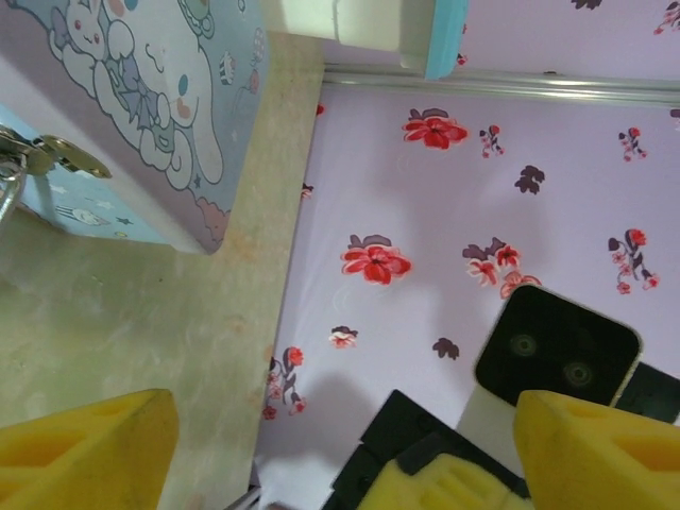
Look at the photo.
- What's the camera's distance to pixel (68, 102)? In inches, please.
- 3.9 inches
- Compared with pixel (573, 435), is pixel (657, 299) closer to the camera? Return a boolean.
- false
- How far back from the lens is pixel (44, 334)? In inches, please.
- 7.5 inches
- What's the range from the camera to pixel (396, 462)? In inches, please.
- 4.0 inches
